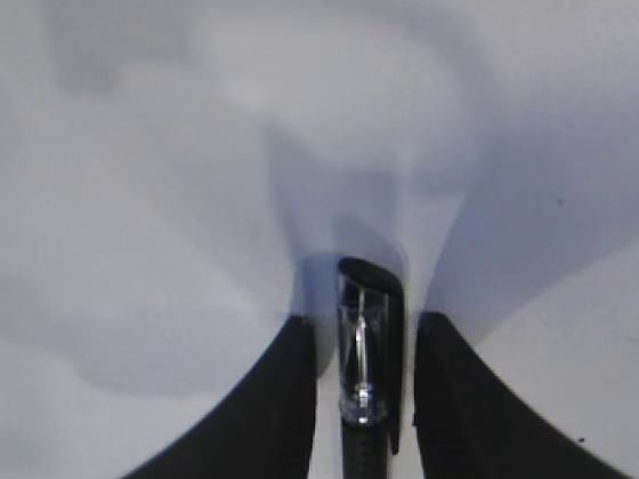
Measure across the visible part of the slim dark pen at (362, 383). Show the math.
Real span ≈ 1.3 cm
Opposite edges: (340, 383), (402, 383)
Apparent span = 402 − 340 = 62 px
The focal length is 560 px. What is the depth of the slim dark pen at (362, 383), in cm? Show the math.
Distance = focal length × real span ÷ apparent span = 560 × 1.3 ÷ 62 = 11.7 cm
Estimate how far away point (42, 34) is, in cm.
9.6
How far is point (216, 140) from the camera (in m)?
0.103
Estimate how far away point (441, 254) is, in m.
0.111
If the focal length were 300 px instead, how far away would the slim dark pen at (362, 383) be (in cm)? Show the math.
Distance = focal length × real span ÷ apparent span = 300 × 1.3 ÷ 62 = 6.3 cm
